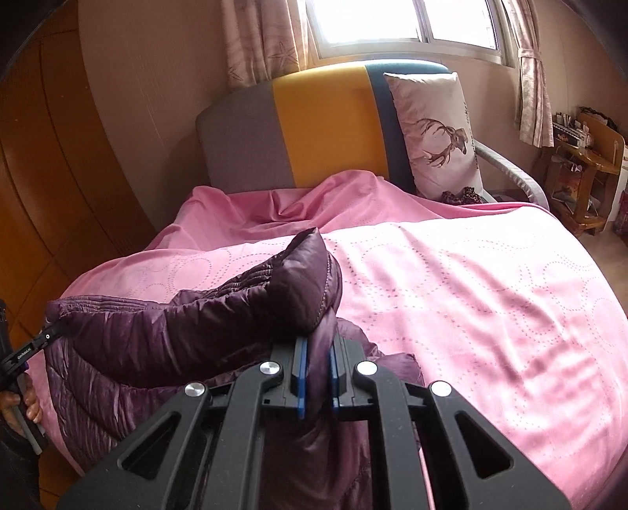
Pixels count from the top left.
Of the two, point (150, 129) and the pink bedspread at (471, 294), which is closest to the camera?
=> The pink bedspread at (471, 294).
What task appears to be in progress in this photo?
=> Folding or arranging a garment
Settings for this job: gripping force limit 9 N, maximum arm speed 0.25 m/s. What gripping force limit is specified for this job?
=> 9 N
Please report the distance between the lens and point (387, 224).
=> 17.3 inches.
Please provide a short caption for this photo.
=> A gripper holds a dark purple padded garment over a bed with pink bedding.
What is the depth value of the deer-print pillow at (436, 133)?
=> 27.2 inches.
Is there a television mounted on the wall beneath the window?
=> No
